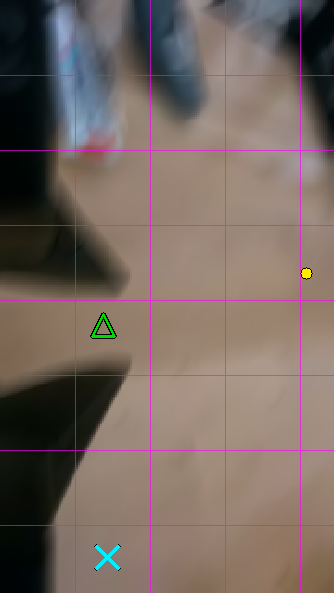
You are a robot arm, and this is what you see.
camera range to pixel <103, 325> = 17.3cm
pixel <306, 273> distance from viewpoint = 29.1cm
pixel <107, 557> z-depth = 13.9cm
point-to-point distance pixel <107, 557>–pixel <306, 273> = 26.7cm
